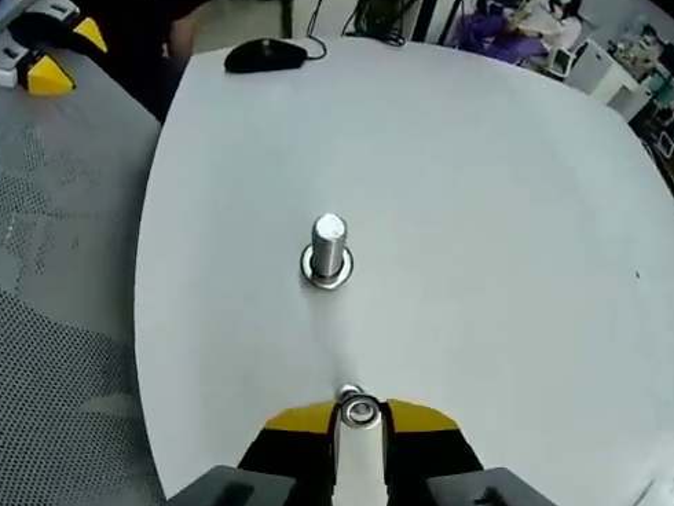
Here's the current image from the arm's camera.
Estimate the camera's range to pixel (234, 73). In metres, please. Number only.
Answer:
0.332
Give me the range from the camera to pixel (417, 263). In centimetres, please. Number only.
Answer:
22.5
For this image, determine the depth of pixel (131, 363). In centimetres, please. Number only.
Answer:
18.1
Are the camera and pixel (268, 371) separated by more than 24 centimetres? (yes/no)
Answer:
No.
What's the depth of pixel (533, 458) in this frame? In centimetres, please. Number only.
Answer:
15.7
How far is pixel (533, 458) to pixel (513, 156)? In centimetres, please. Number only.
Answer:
33.3
